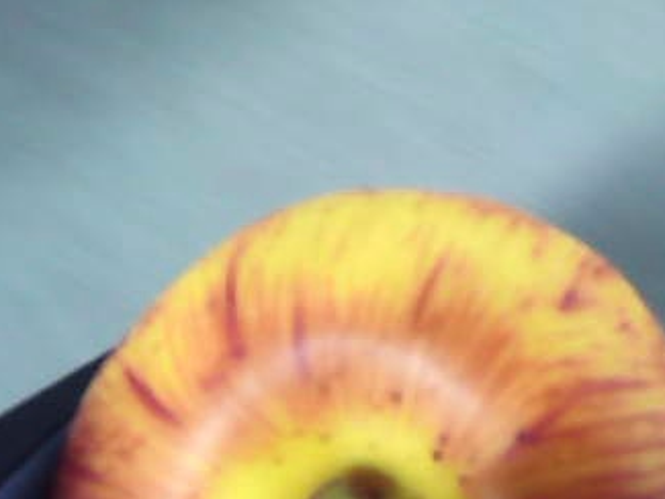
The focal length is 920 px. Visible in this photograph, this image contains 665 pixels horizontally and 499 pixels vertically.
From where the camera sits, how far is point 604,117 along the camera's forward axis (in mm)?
335

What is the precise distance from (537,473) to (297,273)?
0.102ft

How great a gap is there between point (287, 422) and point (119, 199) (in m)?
0.237

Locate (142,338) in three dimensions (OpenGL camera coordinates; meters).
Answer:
(-0.021, -0.010, -0.105)

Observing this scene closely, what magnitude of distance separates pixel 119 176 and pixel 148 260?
30 mm

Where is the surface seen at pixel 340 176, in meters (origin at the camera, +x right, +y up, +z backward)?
(0.003, 0.026, -0.324)

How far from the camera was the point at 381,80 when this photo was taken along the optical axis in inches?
12.92

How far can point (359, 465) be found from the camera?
0.090 meters

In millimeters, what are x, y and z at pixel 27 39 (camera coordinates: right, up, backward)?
(-103, 71, -318)

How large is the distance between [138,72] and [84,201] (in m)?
0.048

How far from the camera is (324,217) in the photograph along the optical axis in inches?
4.07

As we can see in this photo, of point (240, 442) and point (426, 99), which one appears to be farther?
point (426, 99)

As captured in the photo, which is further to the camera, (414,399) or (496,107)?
(496,107)

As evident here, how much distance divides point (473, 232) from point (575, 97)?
25.3 cm

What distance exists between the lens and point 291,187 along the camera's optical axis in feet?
1.057

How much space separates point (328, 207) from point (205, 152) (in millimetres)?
221

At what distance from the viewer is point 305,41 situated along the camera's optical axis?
0.327m

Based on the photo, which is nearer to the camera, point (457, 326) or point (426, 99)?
point (457, 326)

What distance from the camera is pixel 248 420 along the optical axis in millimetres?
92

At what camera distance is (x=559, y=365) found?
0.091 metres

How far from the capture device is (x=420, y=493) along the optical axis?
90mm
